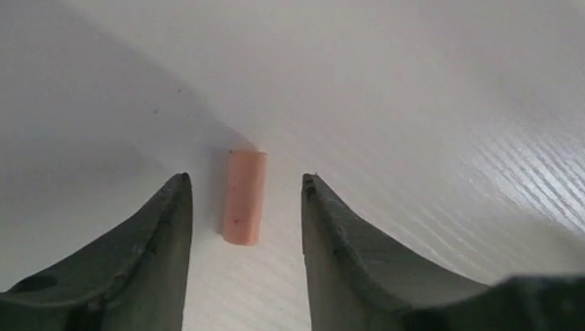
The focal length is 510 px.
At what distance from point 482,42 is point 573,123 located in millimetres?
67

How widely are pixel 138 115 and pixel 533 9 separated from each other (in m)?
0.18

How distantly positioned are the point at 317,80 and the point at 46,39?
9.0 cm

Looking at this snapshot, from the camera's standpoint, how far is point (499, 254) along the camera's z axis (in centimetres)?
22.7

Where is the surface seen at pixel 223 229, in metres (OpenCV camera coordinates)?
(-0.023, 0.021, 0.168)

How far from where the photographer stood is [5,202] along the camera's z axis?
0.14 meters

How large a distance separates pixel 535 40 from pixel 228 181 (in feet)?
0.51

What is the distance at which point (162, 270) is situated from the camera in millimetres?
97

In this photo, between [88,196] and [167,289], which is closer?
[167,289]

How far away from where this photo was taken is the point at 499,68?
0.718 feet

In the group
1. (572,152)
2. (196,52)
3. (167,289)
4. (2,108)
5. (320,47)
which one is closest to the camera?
(167,289)

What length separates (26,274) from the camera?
142 mm

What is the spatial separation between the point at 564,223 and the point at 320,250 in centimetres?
18.3

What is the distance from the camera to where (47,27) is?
5.43 inches

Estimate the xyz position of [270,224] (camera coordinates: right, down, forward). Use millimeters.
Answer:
(-8, 20, 176)

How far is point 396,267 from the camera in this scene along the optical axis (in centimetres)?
8.3

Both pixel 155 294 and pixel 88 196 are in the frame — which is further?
pixel 88 196

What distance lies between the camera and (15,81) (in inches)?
5.33

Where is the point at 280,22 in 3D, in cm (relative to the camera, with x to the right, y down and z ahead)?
(-0.5, -4.9, 17.1)

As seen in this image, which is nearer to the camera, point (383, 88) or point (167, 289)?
point (167, 289)

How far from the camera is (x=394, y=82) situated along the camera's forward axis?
19.5cm

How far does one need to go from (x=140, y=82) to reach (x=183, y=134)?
2.1cm

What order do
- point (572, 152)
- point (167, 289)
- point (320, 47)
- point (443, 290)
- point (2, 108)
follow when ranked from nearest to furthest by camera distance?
1. point (443, 290)
2. point (167, 289)
3. point (2, 108)
4. point (320, 47)
5. point (572, 152)
